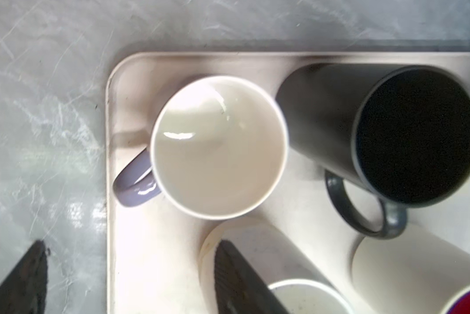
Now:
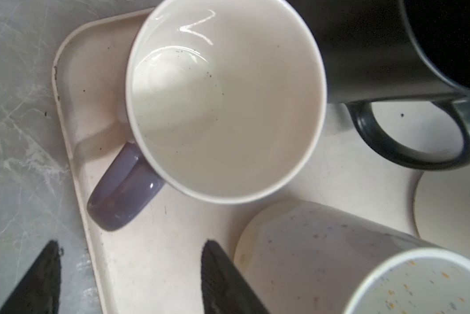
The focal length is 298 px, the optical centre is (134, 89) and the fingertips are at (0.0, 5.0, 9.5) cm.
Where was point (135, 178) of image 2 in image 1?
[147, 178]
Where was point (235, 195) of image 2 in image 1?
[203, 212]
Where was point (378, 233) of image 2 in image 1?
[295, 262]
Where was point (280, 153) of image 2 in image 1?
[246, 192]
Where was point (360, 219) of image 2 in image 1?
[294, 249]
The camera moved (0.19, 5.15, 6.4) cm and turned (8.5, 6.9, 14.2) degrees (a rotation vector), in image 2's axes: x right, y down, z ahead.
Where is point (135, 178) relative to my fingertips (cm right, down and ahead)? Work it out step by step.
Match in image 1: (147, 178)
Lens distortion: small, but non-square pixels can throw off triangulation
Estimated depth ~ 12.4 cm
Right of the camera ~ 0.0 cm
Down from the camera ~ 3.5 cm
From the fingertips = (right, down, depth) - fingertips = (0.0, 3.5, 12.4) - (0.0, 5.0, 9.5) = (0.0, -1.5, 2.9) cm
Between the fingers? no
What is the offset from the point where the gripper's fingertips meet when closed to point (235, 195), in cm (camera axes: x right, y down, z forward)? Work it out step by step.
Match in image 1: (203, 212)
Lens distortion: small, but non-square pixels can throw off triangulation
Estimated depth ~ 12.1 cm
Right of the camera ~ 4.1 cm
Down from the camera ~ 4.0 cm
From the fingertips = (right, down, depth) - fingertips = (4.1, 4.0, 12.1) - (0.0, 5.0, 9.5) = (4.1, -1.0, 2.6) cm
Between the fingers? no
